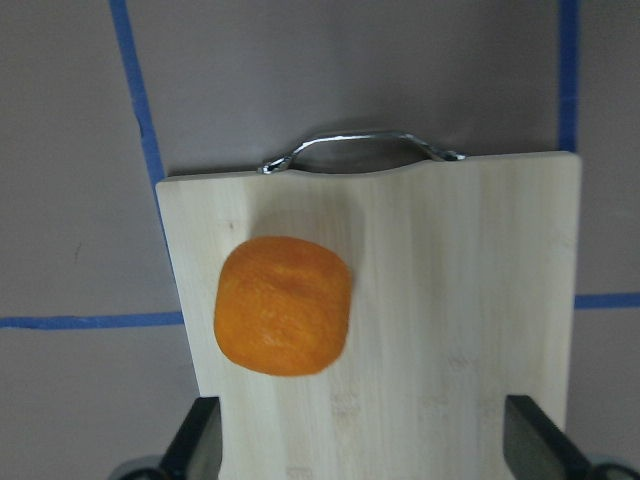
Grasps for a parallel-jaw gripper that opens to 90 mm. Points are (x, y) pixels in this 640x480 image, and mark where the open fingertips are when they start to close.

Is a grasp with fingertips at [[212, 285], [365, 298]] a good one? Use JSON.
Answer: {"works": true}

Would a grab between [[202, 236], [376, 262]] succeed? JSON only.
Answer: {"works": false, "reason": "slips"}

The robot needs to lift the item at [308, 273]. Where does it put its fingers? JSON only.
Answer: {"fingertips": [[204, 289], [372, 304]]}

